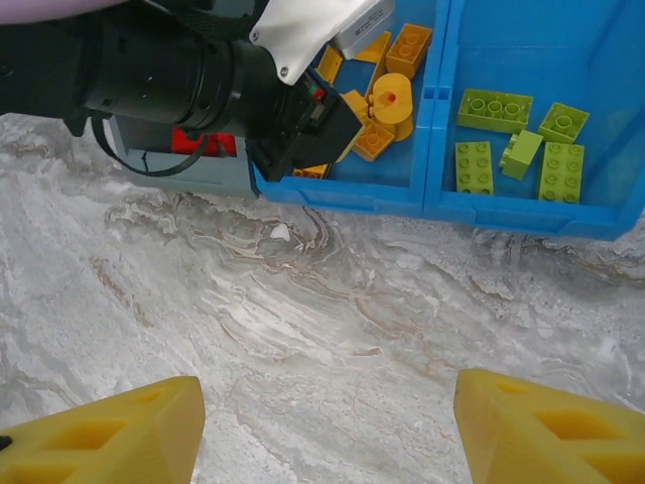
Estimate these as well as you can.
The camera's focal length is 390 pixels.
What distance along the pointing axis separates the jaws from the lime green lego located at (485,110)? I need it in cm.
33.6 centimeters
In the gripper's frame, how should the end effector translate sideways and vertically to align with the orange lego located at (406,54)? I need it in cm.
8.7 centimeters to the right and 7.5 centimeters up
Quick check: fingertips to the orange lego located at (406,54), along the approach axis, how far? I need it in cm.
38.5 centimeters
